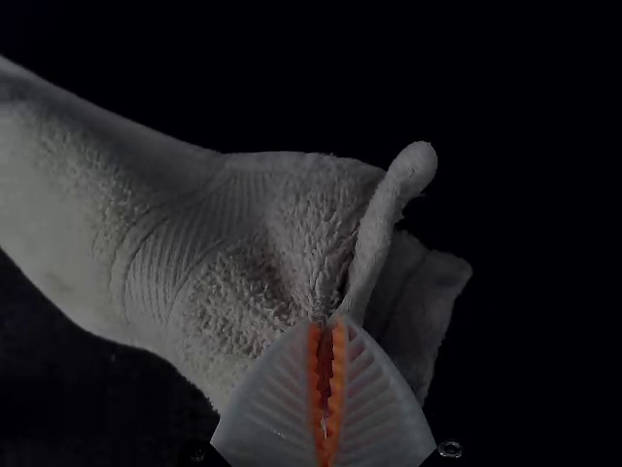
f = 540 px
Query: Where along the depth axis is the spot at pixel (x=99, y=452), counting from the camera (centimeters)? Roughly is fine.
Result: ~25 cm
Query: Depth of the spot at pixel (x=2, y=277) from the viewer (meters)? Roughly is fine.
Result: ~0.30 m
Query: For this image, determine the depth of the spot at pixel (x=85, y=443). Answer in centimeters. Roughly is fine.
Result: ~25 cm
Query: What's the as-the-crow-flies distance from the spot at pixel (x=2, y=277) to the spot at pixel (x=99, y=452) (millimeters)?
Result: ~138 mm
